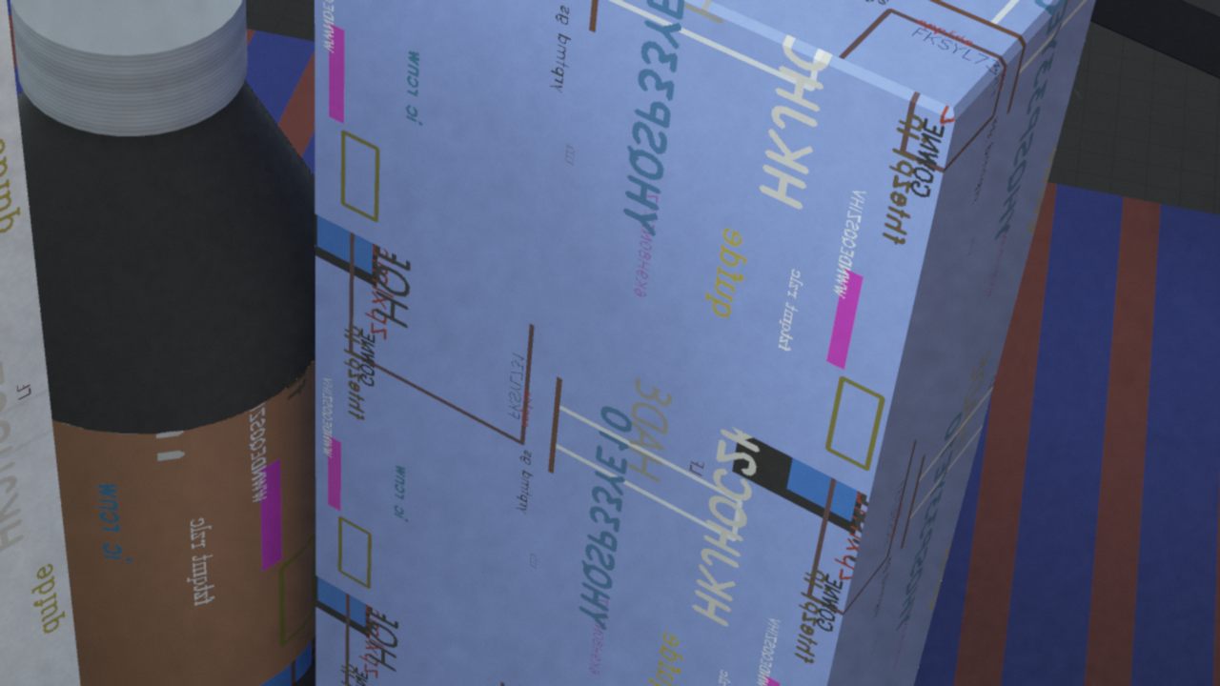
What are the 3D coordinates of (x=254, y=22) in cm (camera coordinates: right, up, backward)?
(-24.7, 22.3, -170.7)

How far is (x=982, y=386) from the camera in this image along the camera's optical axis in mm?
314

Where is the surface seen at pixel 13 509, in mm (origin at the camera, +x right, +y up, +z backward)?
(-68, -19, -279)

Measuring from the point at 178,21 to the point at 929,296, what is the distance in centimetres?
10.5

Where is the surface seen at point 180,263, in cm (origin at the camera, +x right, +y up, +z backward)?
(-5.7, 1.1, -32.5)

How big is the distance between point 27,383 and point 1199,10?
0.684 feet

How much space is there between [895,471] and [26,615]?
0.105m

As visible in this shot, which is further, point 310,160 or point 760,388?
point 310,160

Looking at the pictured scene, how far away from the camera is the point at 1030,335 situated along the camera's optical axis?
489 millimetres

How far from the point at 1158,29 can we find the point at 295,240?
15.0 centimetres

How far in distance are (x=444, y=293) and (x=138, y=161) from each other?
4.5 cm

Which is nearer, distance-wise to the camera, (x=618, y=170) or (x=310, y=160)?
(x=618, y=170)

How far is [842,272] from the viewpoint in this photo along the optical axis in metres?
0.270

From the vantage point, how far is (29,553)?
28.6cm

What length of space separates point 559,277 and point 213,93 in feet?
0.182

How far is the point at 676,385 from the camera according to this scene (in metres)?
0.296

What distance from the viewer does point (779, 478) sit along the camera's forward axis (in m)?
0.295

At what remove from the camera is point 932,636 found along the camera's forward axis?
0.430 m

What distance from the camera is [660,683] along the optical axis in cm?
33.2

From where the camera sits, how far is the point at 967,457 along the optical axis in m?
0.326

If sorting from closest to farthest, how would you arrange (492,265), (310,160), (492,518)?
(492,265) → (492,518) → (310,160)

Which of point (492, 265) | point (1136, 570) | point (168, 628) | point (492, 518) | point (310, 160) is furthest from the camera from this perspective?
point (310, 160)
